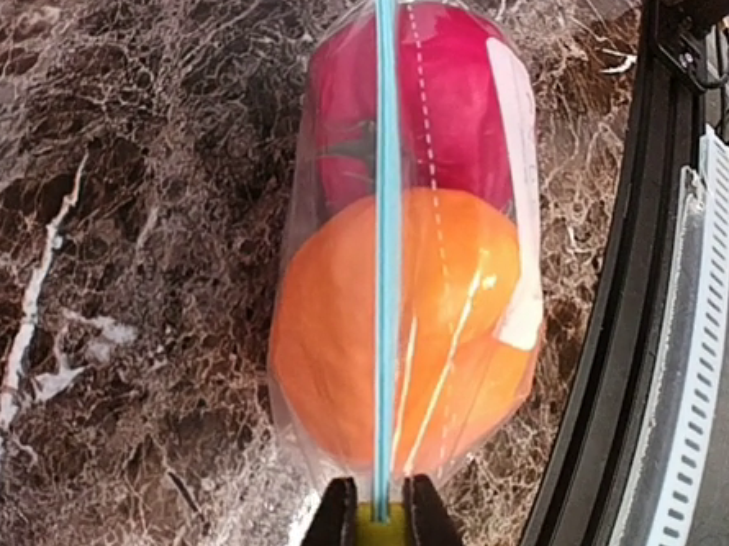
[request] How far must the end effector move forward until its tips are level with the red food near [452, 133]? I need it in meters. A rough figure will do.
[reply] 0.07 m
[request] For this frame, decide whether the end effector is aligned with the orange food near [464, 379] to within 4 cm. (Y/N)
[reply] Y
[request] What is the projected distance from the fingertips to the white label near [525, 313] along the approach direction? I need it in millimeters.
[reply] 45 mm
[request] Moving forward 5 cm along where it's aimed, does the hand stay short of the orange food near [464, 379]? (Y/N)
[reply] N
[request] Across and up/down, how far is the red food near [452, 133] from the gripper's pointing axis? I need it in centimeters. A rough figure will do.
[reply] right by 2 cm, then up by 5 cm
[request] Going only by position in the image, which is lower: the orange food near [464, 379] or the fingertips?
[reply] the fingertips
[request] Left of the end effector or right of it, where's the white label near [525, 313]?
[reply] right
